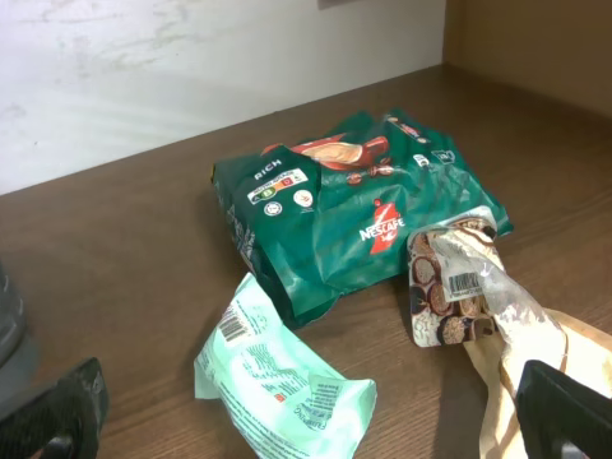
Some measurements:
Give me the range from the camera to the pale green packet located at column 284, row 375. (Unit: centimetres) Around 24.1 cm.
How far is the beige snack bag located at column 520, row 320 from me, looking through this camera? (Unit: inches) Roughly 9.3 in from the viewpoint.
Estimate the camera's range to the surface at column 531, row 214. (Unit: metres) Close to 0.373 m.
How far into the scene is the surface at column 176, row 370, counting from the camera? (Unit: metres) I'd estimate 0.293 m.
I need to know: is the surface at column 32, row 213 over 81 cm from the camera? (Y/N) N.
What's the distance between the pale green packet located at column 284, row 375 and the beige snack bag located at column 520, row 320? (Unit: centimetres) roughly 14.1 cm
